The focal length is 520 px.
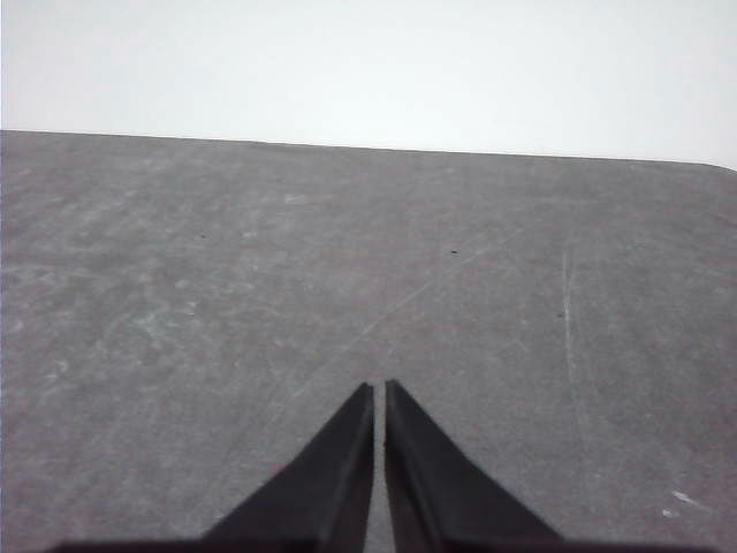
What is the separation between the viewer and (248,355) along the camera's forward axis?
0.330 metres

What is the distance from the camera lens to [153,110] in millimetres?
683

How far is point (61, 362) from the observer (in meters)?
0.319

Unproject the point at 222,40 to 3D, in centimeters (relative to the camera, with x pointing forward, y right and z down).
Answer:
(63.6, -18.9, -28.4)

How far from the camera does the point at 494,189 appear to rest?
58.7 cm

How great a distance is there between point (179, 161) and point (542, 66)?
1.488ft

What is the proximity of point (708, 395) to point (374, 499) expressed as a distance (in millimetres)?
211

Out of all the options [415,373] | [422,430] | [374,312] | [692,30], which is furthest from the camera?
[692,30]

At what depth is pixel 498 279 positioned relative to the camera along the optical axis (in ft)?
1.372

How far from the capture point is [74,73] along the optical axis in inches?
26.22

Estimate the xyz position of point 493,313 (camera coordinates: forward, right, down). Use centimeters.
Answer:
(37.7, 8.3, 2.8)

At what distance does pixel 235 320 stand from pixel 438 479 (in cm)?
30.1

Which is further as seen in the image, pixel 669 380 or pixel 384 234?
pixel 384 234

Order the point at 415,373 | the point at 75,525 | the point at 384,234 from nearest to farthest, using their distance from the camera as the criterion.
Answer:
1. the point at 75,525
2. the point at 415,373
3. the point at 384,234

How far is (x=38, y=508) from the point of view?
235 millimetres

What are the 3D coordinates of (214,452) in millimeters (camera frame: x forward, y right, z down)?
(265, -83, 90)

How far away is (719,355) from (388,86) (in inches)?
18.55

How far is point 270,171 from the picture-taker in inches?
24.32

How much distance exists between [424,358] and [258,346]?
0.108 m

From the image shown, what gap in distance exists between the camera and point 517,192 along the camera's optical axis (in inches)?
22.76

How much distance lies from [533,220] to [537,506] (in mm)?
328

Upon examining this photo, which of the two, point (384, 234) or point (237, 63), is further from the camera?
point (237, 63)

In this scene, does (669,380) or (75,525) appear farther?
(669,380)
